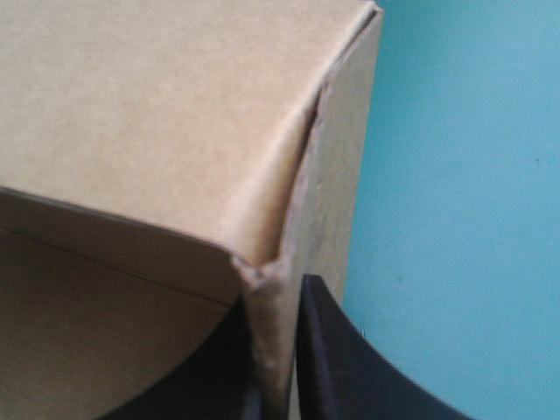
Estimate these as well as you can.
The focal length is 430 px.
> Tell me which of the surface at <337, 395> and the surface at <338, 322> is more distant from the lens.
the surface at <338, 322>
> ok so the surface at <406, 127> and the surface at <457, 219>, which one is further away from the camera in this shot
the surface at <406, 127>
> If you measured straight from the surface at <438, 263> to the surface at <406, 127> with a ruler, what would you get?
0.103 metres
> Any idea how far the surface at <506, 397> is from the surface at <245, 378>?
0.201 metres
